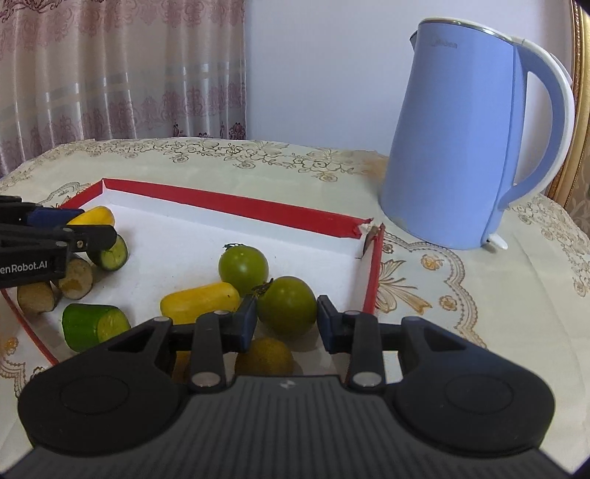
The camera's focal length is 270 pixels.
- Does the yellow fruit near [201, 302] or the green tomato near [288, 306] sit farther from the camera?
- The yellow fruit
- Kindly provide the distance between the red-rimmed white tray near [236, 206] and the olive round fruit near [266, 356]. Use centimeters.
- About 14.9 cm
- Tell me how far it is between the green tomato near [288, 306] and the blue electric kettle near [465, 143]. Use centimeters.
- About 21.7 cm
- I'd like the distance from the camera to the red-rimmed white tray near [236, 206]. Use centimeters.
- About 24.3 cm
